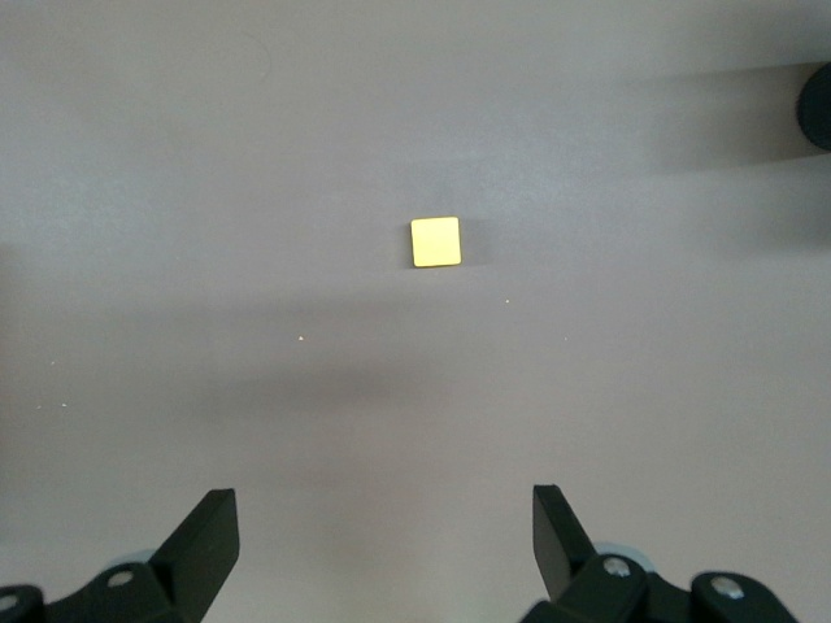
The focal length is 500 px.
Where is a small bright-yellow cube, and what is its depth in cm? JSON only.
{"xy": [436, 247], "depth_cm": 53.3}
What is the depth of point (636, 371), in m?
0.592
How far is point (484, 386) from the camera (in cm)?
60.2
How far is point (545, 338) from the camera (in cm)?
59.0
